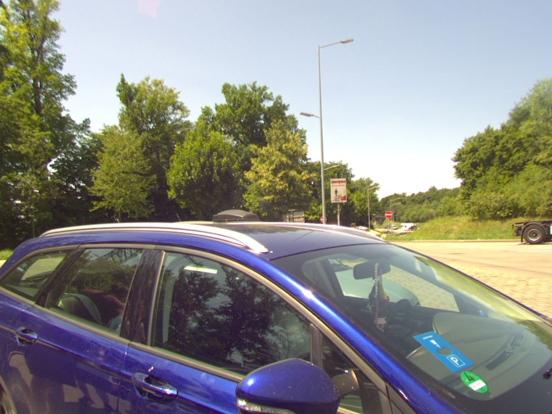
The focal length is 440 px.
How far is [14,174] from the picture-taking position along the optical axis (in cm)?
2564

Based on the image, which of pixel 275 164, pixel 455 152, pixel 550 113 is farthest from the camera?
pixel 455 152

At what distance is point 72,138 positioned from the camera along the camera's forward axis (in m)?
39.9

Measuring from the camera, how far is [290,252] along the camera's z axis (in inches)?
99.2

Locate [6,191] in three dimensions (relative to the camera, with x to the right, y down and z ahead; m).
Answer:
(-15.33, -0.86, 24.56)

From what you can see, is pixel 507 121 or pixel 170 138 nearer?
pixel 170 138

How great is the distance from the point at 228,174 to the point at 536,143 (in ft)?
112

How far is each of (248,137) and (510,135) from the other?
37.7m

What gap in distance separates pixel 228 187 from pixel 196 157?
11.6 ft

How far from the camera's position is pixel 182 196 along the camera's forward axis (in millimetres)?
34741

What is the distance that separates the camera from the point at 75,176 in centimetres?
3682

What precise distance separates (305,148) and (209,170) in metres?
12.6

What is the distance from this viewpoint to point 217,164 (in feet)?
115

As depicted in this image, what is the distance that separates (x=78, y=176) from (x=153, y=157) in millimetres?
13869

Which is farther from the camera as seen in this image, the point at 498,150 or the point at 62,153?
the point at 498,150

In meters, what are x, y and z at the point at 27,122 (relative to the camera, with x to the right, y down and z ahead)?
(-17.60, -5.84, 30.84)

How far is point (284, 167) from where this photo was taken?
2416 cm

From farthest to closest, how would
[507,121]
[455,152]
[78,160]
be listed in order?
[507,121]
[455,152]
[78,160]

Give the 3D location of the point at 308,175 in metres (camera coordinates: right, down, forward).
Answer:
(1.71, -1.66, 24.19)

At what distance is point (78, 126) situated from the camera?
140ft

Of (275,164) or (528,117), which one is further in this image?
(528,117)

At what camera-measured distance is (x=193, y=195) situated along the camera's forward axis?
35398 millimetres

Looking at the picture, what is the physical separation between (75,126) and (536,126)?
45144 millimetres
